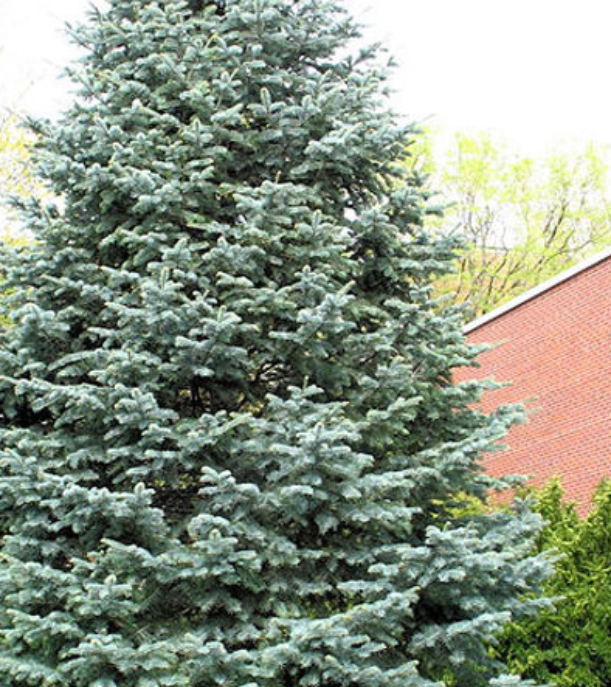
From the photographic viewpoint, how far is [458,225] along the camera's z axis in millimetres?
24921

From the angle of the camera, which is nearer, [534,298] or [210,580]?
[210,580]

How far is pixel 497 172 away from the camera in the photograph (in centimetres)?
2631

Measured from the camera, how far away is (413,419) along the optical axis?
565cm

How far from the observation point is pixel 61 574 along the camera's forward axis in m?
4.87

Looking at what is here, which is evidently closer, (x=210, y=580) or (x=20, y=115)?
(x=210, y=580)

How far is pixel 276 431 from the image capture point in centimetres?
516

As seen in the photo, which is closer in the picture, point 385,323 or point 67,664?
point 67,664

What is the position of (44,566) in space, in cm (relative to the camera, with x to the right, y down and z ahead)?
(-119, 102, 490)

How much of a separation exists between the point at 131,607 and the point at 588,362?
8.04m

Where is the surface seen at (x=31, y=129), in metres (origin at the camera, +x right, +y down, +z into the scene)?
(-1.58, -1.24, 6.28)

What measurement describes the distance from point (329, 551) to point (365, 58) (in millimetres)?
2761

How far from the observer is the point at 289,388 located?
5.22 m

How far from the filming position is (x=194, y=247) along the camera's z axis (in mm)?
5433

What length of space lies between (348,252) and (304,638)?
215cm

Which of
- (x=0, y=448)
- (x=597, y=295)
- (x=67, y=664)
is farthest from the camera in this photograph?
(x=597, y=295)

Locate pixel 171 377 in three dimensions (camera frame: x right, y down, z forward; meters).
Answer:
(-0.66, 0.17, 5.32)

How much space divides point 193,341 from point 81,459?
0.83m

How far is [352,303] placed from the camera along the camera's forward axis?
5696 mm

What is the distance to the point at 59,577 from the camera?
4872 mm

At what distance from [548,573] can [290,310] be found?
1.82 m

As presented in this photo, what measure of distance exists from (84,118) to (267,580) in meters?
2.65

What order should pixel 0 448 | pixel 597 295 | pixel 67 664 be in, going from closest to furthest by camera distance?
pixel 67 664 → pixel 0 448 → pixel 597 295
